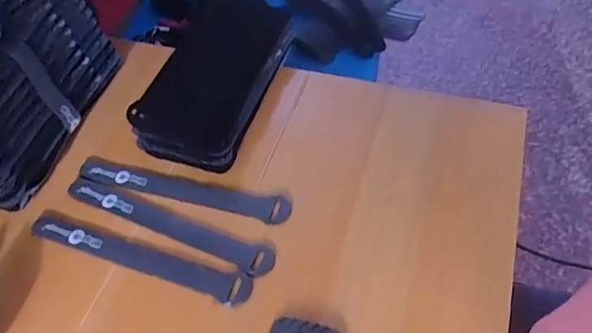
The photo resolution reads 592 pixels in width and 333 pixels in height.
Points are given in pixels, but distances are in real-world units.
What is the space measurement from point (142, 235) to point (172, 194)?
0.05m

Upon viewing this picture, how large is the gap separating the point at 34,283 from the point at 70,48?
0.800ft

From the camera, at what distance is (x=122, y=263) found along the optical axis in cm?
40.8

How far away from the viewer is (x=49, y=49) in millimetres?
484

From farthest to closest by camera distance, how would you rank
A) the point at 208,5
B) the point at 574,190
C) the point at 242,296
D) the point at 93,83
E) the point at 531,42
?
1. the point at 531,42
2. the point at 574,190
3. the point at 208,5
4. the point at 93,83
5. the point at 242,296

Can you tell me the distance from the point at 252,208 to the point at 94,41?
0.964 feet

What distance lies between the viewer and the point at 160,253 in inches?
16.03

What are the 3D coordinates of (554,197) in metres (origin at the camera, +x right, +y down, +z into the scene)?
(0.532, 0.064, 1.013)

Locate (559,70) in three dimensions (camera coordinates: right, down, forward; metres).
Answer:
(0.720, -0.262, 1.341)

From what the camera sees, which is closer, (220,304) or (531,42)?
(220,304)

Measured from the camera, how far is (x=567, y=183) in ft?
3.40

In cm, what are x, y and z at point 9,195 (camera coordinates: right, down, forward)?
(-25.7, 2.6, 44.1)

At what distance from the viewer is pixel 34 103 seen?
460 millimetres

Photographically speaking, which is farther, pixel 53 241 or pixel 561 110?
pixel 561 110

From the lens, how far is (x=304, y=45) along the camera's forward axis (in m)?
0.68

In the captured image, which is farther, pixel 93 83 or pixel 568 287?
pixel 568 287

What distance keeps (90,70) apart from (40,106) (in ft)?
0.29

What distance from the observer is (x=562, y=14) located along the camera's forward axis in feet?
5.26

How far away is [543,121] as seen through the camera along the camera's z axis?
1172 millimetres

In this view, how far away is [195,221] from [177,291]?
0.06m

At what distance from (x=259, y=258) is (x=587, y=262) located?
0.79 metres

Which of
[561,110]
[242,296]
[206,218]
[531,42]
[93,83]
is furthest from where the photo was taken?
[531,42]

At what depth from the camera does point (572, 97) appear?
4.093 feet
